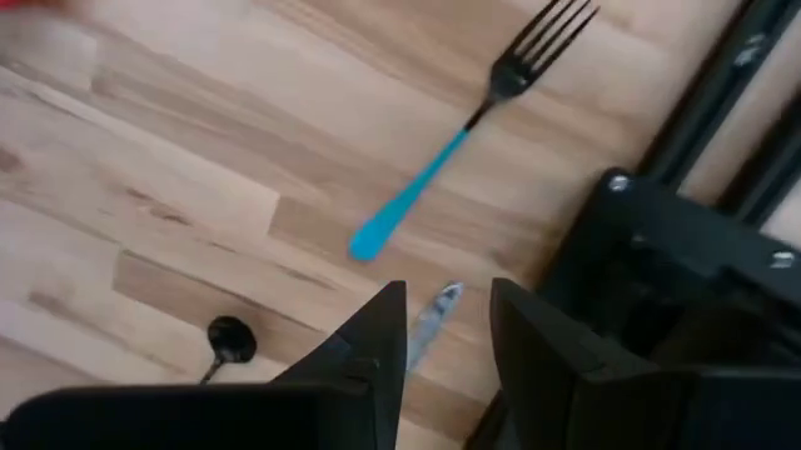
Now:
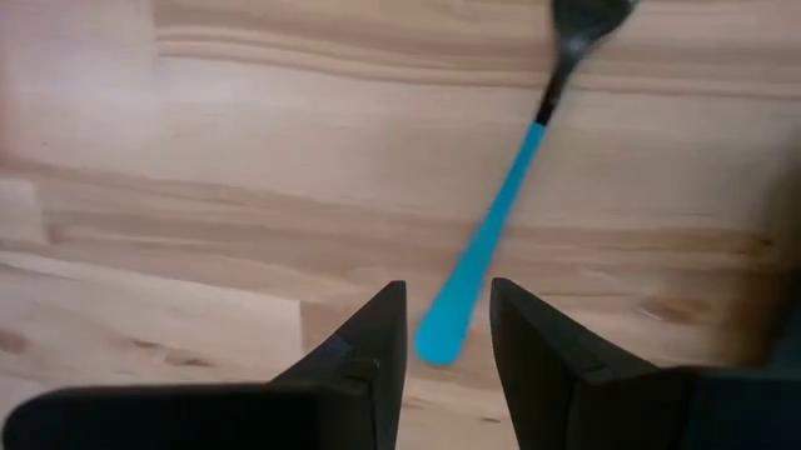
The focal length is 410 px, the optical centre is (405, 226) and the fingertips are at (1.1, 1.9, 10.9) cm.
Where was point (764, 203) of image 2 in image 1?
[560, 212]
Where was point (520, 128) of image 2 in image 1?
[453, 129]
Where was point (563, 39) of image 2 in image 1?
[491, 89]
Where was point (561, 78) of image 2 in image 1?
[483, 110]
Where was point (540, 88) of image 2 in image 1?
[471, 112]
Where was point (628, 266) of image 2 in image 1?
[489, 228]
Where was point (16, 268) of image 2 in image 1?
[47, 102]
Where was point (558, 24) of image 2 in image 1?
[491, 81]
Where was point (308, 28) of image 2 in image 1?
[353, 24]
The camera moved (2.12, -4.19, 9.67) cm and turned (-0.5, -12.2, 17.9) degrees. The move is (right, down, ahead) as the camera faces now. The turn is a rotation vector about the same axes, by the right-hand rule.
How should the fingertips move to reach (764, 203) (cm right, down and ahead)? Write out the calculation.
Match in image 1: (560, 212)
Lens distortion: small
Without the rotation = (560, 212) rotated by (0.5, 12.2, -17.9) degrees = (655, 140)
Disparity in x = 655 − 764 = -109 px
Pixels from centre = 655 − 405 = 250 px
Depth = (focal length × move right − pixels from centre × move ahead) ÷ disparity = (410 × 2.12 − 250 × 9.67) ÷ (-109) = (869.2 − 2417.5) ÷ (-109) = -1548.3 ÷ (-109) = 14.2 cm
Right of the camera ≈ 12.6 cm
Down from the camera ≈ -0.8 cm
Offset = (right, down, depth) − fingertips = (12.6, -0.8, 14.2) − (1.1, 1.9, 10.9) = (11.5, -2.7, 3.3) cm
Would the fingertips close on that exact spot? no
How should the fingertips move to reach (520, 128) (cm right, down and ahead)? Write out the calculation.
Match in image 1: (453, 129)
Lens distortion: small
Without the rotation = (453, 129) rotated by (0.5, 12.2, -17.9) degrees = (509, 97)
Disparity in y = 97 − 128 = -31 px
Pixels from centre = 97 − 226 = -129 px
Depth = (focal length × move down − pixels from centre × move ahead) ÷ disparity = (410 × (-4.19) − (-129) × 9.67) ÷ (-31) = (-1717.9 − (-1247.43)) ÷ (-31) = -470.47 ÷ (-31) = 15.2 cm
Right of the camera = (x − centre x) × depth ÷ focal length = (520 − 405) × 15.2 ÷ 410 = 4.3 cm
Down from the camera = (y − centre y) × depth ÷ focal length = (128 − 226) × 15.2 ÷ 410 = -3.6 cm
Offset = (right, down, depth) − fingertips = (4.3, -3.6, 15.2) − (1.1, 1.9, 10.9) = (3.2, -5.5, 4.3) cm
Would the fingertips close on that exact spot? no
